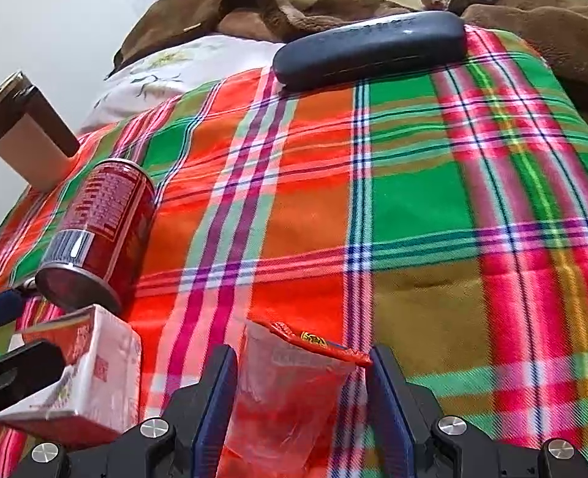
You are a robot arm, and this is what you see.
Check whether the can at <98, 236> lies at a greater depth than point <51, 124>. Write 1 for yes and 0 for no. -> 0
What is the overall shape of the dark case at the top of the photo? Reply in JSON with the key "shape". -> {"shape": "elongated with rounded ends"}
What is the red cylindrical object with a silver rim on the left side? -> It is a metal can.
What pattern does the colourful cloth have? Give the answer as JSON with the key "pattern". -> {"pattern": "plaid"}
